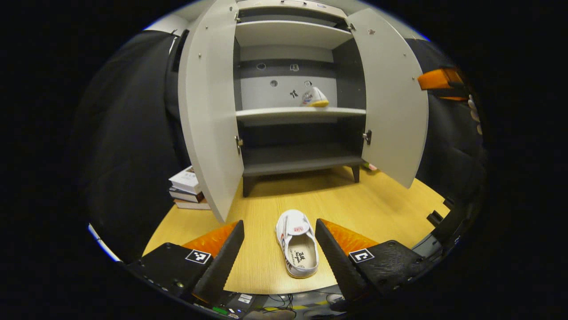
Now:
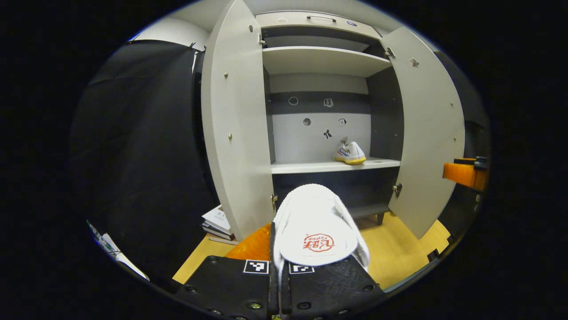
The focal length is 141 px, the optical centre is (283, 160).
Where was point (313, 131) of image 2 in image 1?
[279, 91]
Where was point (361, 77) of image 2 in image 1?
[327, 49]
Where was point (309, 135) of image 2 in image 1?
[275, 94]
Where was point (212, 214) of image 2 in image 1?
[180, 175]
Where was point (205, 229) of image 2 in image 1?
[172, 194]
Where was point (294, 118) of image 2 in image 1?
[261, 80]
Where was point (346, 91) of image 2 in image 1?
[312, 59]
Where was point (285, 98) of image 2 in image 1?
[253, 65]
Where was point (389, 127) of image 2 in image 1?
[353, 85]
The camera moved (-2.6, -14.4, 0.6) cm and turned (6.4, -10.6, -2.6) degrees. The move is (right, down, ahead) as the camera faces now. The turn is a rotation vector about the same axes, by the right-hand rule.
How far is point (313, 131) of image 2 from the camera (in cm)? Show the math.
Same point in image 1: (279, 91)
Lens distortion: too large to triangulate
Depth by eye ≈ 64.3 cm
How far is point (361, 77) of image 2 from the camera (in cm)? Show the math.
Same point in image 1: (327, 49)
Lens distortion: too large to triangulate
Depth by eye ≈ 51.3 cm
